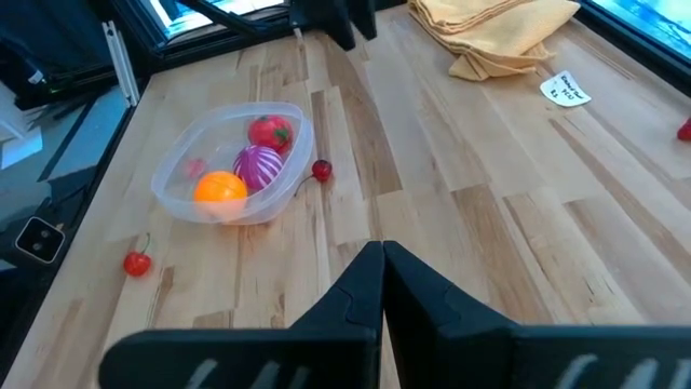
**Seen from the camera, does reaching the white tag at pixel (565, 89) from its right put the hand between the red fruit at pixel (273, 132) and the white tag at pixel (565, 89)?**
no

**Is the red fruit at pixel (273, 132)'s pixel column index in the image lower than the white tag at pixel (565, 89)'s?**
yes

